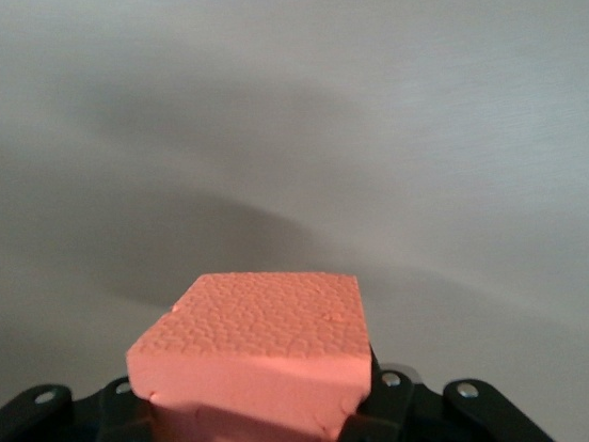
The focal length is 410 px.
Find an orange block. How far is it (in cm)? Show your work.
Location: (258, 357)
Edges: (127, 357), (370, 357)
Apparent size = 370 - 127 = 243 px
Real size: about 6.2 cm
Distance = focal length * real size / apparent size = 410 * 6.2 / 243 = 10.5 cm
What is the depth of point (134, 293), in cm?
24.6
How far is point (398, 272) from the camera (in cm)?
23.0
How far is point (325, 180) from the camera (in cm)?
22.3
